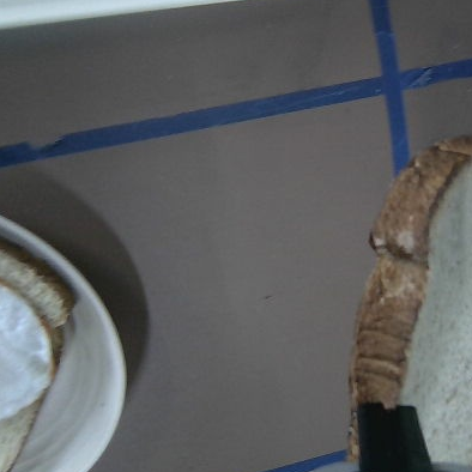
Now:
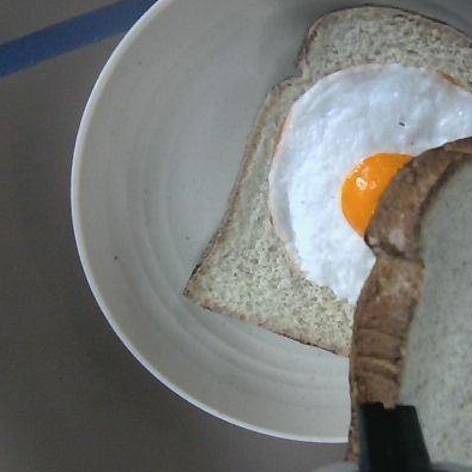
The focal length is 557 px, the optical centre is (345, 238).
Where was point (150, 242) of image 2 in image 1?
out of view
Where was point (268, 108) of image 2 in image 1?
out of view
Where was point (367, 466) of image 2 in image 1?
on the gripper
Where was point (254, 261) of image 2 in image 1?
out of view
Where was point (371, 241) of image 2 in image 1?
moved
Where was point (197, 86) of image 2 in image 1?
out of view
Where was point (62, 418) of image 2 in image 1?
out of view
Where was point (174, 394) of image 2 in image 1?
out of view
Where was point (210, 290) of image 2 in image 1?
out of view
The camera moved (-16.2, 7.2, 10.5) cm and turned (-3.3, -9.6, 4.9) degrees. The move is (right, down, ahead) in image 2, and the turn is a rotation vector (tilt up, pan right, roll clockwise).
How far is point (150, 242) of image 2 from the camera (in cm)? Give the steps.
In image 1: out of view, so can't triangulate
Depth ~ 21.9 cm
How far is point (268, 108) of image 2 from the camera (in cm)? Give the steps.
In image 1: out of view, so can't triangulate
Depth ~ 19.7 cm
